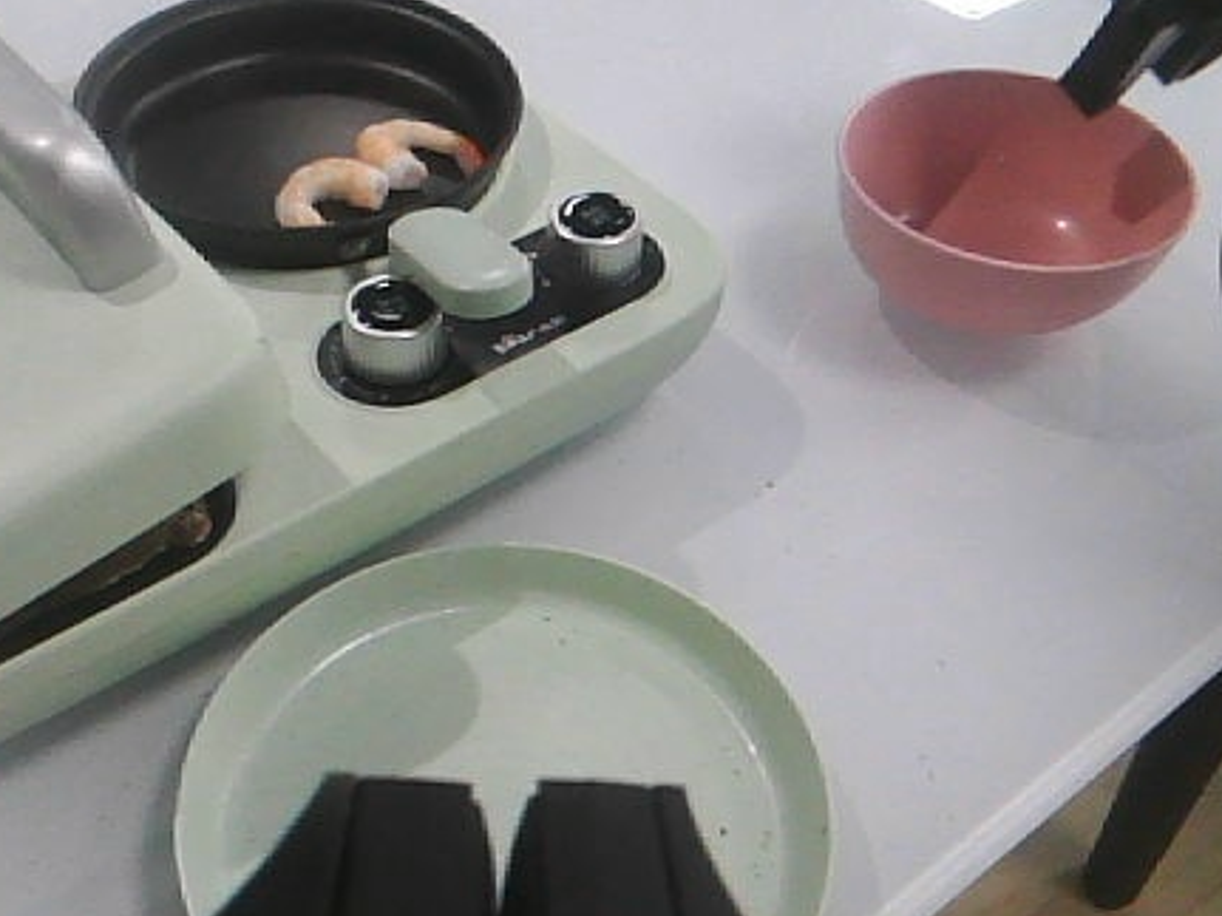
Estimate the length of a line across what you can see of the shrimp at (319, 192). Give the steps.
True size ≈ 4.2 cm
Edge pixels: (276, 205), (384, 173)
Size in pixels = sqrt((384 - 276)^2 + (205 - 173)^2) = 113 px
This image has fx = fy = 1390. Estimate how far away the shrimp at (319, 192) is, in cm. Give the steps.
Depth = focal length * true size / size in pixels = 1390 * 4.2 / 113 = 51.7 cm
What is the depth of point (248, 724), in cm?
42.0
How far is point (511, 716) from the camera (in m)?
0.433
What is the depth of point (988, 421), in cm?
53.0
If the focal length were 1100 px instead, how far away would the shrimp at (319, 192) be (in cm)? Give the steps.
Depth = focal length * true size / size in pixels = 1100 * 4.2 / 113 = 40.9 cm
